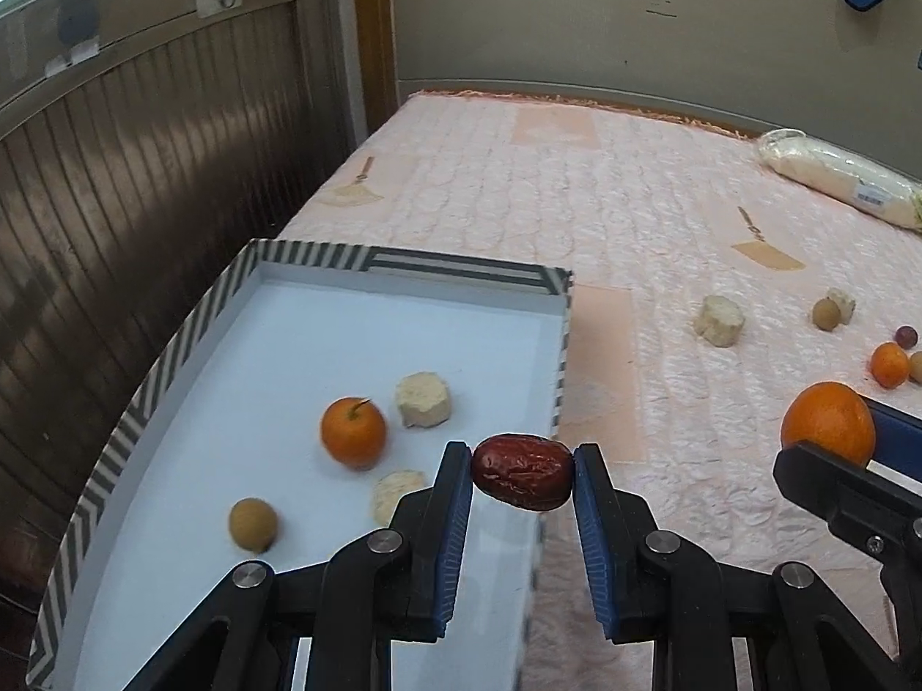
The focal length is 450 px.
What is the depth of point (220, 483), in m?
0.19
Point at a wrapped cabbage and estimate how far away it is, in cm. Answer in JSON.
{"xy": [856, 181], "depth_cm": 42.0}
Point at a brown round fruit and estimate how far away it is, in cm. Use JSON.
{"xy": [253, 523], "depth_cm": 16.2}
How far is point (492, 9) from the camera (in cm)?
60.6
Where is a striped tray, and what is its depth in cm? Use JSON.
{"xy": [160, 379], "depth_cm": 19.6}
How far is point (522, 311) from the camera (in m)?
0.28
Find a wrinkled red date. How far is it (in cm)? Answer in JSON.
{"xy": [520, 472], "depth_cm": 11.2}
